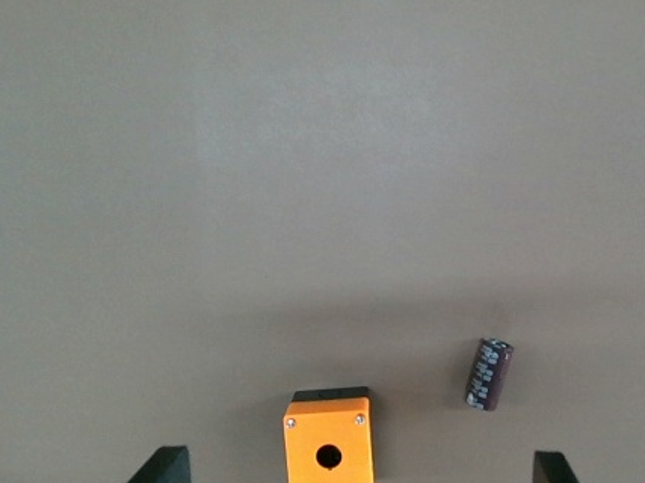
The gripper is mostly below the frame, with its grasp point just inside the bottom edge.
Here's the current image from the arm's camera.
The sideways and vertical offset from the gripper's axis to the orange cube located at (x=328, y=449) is 5.3 centimeters left and 14.9 centimeters down.
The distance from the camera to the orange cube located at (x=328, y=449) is 50.5 centimeters.
